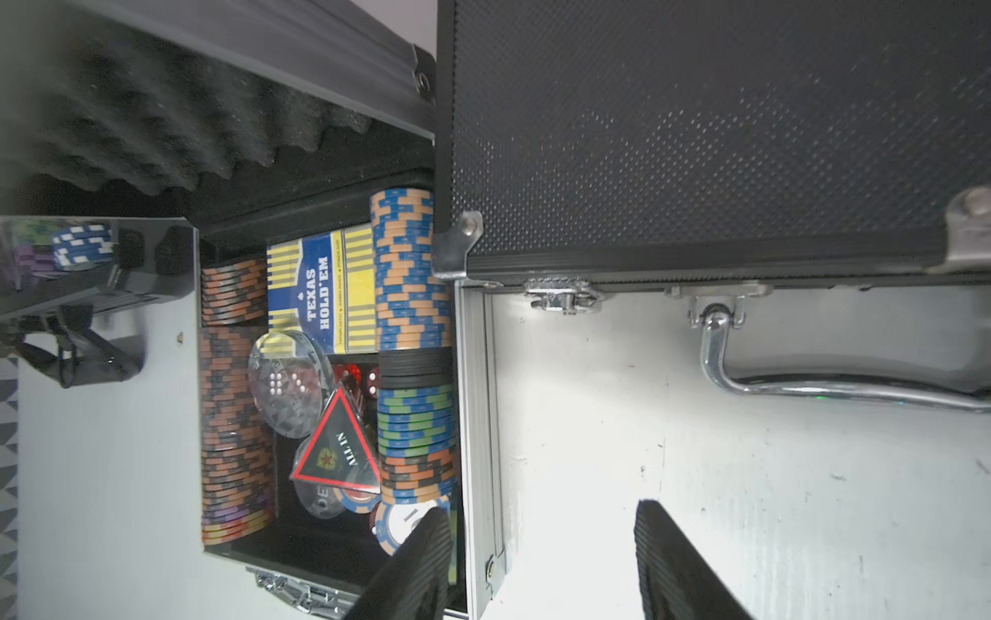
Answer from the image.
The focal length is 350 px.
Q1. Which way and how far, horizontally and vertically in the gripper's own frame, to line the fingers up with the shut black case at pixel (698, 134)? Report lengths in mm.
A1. 50 millimetres to the right, 87 millimetres up.

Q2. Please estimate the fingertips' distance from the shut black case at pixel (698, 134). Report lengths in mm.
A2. Roughly 112 millimetres.

